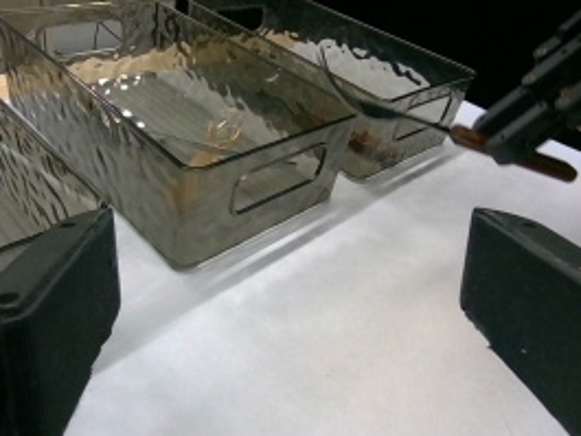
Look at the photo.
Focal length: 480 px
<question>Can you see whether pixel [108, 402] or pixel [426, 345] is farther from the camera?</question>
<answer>pixel [426, 345]</answer>
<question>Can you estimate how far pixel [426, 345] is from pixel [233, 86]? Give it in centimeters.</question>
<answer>about 26.4 cm</answer>
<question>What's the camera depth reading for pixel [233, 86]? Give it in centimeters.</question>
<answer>about 41.4 cm</answer>
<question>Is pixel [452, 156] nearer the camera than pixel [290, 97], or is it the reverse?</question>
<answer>pixel [290, 97]</answer>
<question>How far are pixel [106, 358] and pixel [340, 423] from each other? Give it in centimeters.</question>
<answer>about 11.9 cm</answer>
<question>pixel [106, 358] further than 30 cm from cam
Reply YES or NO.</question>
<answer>NO</answer>
